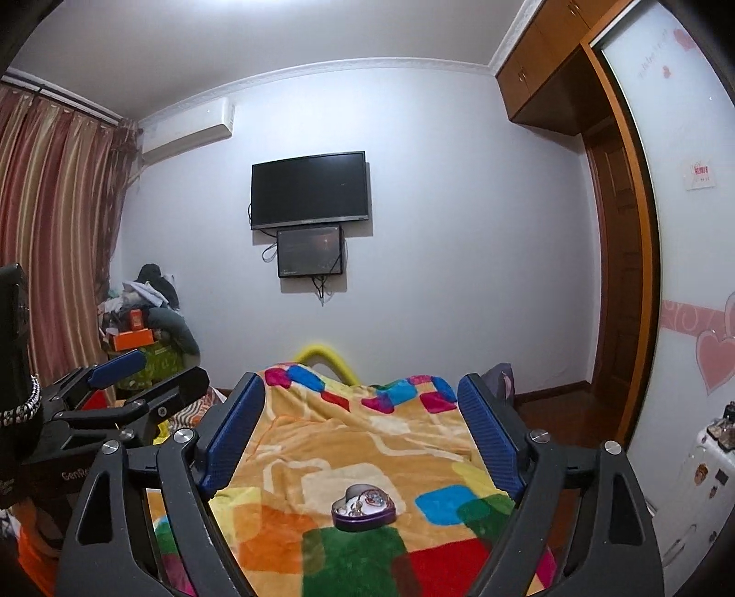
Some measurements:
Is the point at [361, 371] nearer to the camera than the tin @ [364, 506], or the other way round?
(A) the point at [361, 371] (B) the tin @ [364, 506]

B

